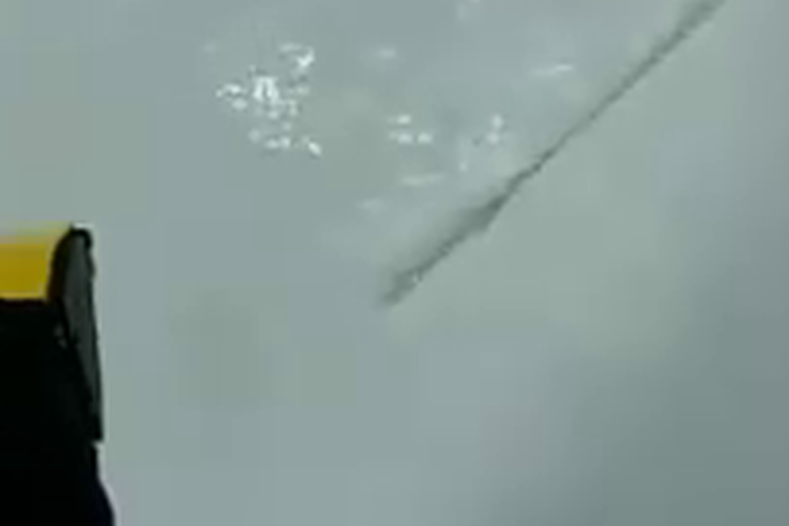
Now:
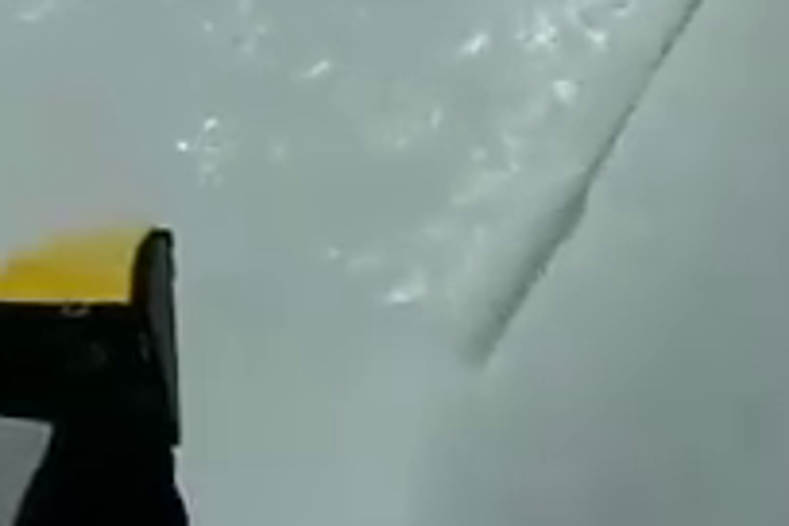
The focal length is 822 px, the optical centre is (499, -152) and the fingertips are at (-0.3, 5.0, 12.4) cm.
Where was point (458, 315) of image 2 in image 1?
[382, 267]
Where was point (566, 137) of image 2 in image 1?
[508, 151]
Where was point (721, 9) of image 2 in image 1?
[665, 78]
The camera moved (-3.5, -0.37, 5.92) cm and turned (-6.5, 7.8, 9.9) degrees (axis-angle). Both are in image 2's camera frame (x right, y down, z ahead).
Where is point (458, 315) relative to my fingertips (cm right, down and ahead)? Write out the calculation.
Match in image 1: (382, 267)
Lens distortion: significant, but it mostly cancels in the depth
Without the rotation = (382, 267) rotated by (6.5, -7.8, -9.9) degrees = (339, 186)
Disparity in y = 186 - 315 = -129 px
Pixels from centre = 186 - (-152) = 338 px
Depth = (focal length * move down - pixels from centre * move ahead) / disparity = (822 * (-0.37) - 338 * 5.92) / (-129) = (-304.14 - 2000.96) / (-129) = -2305.1 / (-129) = 17.9 cm
Right of the camera ~ -1.0 cm
Down from the camera ~ 11.5 cm
Offset = (right, down, depth) - fingertips = (-1.0, 11.5, 17.9) - (-0.3, 5.0, 12.4) = (-0.7, 6.5, 5.5) cm
Would closing now pinch that exact spot? no
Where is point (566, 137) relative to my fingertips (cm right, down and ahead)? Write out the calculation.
Match in image 1: (508, 151)
Lens distortion: small
Without the rotation = (508, 151) rotated by (6.5, -7.8, -9.9) degrees = (440, 54)
Disparity in x = 440 - 566 = -126 px
Pixels from centre = 440 - 499 = -59 px
Depth = (focal length * move right - pixels from centre * move ahead) / disparity = (822 * (-3.5) - (-59) * 5.92) / (-126) = (-2877 - (-349.28)) / (-126) = -2527.72 / (-126) = 20.1 cm
Right of the camera ~ 1.7 cm
Down from the camera ~ 7.4 cm
Offset = (right, down, depth) - fingertips = (1.7, 7.4, 20.1) - (-0.3, 5.0, 12.4) = (2.0, 2.4, 7.7) cm
Would closing now pinch that exact spot? no
